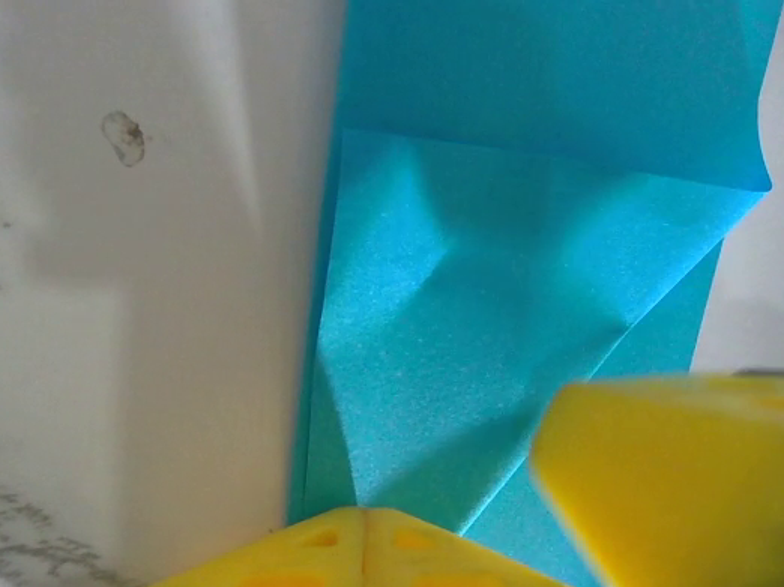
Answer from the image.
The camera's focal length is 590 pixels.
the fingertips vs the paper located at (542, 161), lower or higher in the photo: Lower.
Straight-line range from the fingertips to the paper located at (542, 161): 0.066 meters.
